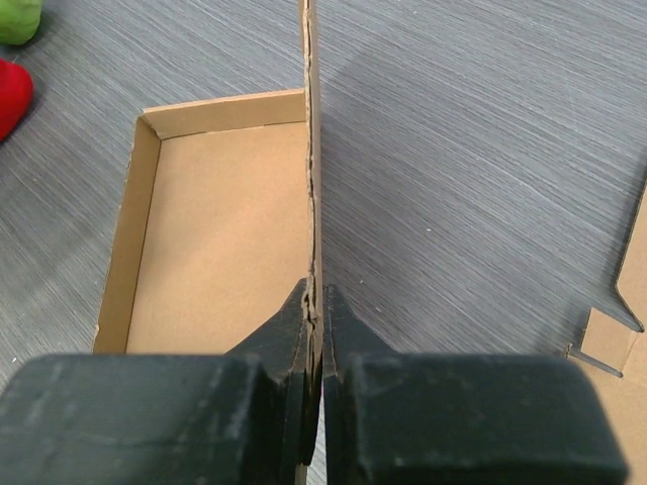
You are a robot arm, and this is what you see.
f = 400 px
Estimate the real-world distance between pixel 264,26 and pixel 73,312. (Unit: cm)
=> 29 cm
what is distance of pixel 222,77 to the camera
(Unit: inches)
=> 14 in
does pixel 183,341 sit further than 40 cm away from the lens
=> no
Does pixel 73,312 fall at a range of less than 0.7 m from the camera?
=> yes
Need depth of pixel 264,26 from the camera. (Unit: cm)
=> 36 cm
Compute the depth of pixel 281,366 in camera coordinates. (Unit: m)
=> 0.07 m
